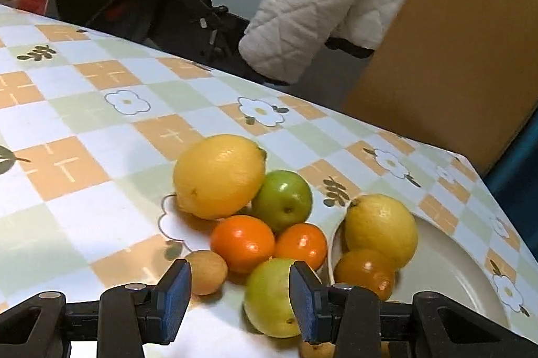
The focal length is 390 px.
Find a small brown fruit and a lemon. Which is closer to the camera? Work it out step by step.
Small brown fruit: pixel (207, 272), depth: about 22.0 cm
Lemon: pixel (219, 174), depth: about 24.9 cm
Compare the depths: 22.0 < 24.9
Closer: small brown fruit
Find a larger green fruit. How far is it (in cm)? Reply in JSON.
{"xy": [271, 297], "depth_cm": 20.6}
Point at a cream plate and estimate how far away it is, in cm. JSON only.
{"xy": [457, 279], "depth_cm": 32.2}
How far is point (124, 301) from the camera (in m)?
0.096
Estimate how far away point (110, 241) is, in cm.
23.4
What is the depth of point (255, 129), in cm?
40.8
